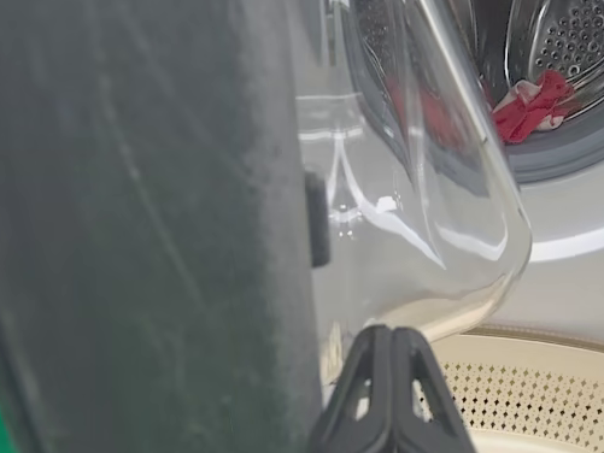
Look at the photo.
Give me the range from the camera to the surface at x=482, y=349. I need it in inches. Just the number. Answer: 22.9
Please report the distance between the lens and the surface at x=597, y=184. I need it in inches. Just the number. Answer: 20.6
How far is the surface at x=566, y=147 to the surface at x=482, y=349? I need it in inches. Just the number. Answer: 8.5
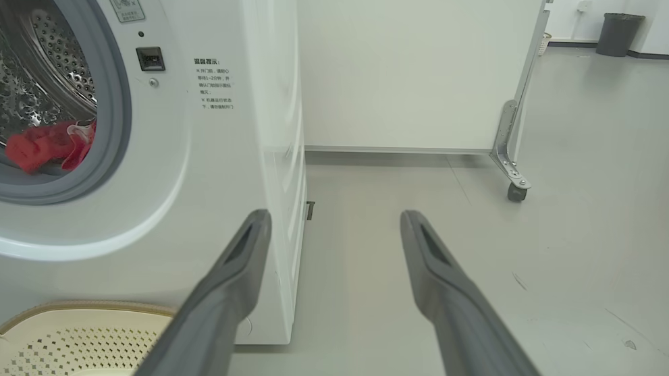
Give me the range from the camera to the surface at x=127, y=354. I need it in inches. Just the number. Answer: 19.2
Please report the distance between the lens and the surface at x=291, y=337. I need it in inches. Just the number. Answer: 23.0
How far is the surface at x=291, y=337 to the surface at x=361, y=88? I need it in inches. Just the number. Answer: 27.3
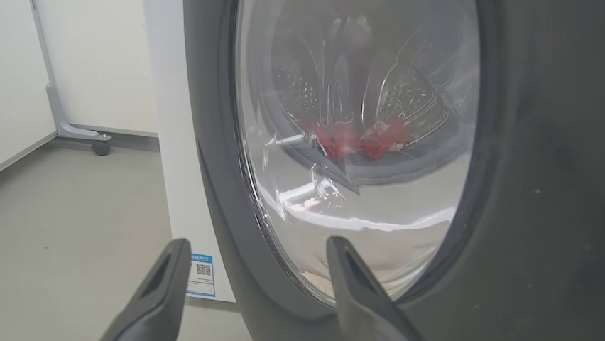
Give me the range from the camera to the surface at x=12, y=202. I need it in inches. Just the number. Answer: 25.2
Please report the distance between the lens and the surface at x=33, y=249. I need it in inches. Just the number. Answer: 22.1
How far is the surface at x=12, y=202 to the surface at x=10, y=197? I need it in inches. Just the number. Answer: 0.7
